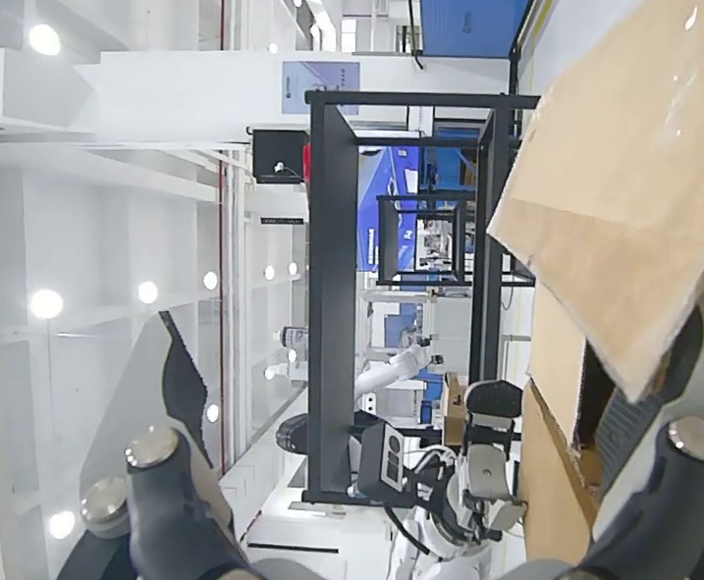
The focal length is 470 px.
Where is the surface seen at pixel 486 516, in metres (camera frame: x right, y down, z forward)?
(0.114, 0.206, 0.410)

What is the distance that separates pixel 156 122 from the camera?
4086mm

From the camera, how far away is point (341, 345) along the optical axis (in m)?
1.03

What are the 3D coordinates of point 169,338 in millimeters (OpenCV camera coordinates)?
(-40, 12, 111)

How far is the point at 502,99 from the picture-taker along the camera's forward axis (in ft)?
2.63

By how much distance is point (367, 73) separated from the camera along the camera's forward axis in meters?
3.62

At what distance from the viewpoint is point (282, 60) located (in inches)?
145.95

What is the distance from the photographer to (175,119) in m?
4.05

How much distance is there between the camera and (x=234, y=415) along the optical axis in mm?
6013

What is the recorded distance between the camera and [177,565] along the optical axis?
0.07m

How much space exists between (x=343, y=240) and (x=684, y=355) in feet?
3.05

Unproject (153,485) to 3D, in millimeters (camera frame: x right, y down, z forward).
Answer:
(-30, 31, 79)

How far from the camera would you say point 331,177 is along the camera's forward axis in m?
0.91
